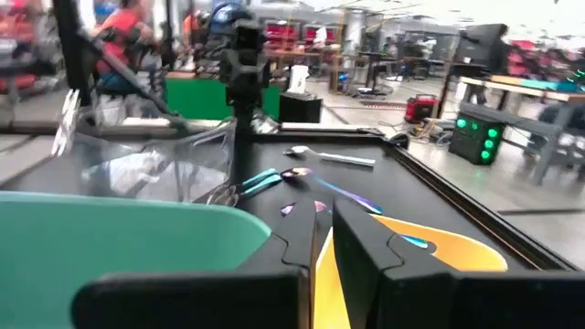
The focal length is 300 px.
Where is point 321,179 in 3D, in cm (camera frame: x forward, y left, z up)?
(54.7, -5.7, -2.6)

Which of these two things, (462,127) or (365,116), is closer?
(462,127)

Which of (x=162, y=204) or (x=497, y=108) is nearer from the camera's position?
(x=162, y=204)

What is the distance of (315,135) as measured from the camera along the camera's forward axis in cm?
79.3

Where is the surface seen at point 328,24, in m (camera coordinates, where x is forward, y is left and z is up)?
(4.561, -0.591, 2.168)

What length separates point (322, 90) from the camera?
15.732 feet

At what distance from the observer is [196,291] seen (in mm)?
35

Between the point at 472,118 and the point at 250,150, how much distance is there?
10.598 feet

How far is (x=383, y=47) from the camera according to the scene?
15.104 feet

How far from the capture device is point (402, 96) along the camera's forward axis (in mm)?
4642

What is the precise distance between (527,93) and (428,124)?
1.269m

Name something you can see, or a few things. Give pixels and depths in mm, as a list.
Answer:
- utensils (275,178): 524 mm

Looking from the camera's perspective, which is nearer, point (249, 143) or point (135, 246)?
point (135, 246)

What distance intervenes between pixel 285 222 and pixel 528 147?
12.716 ft

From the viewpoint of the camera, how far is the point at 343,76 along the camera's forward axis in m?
4.777

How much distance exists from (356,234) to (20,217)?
0.800 feet

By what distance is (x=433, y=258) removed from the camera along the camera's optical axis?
2.52 inches

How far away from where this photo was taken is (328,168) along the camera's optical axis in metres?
0.600
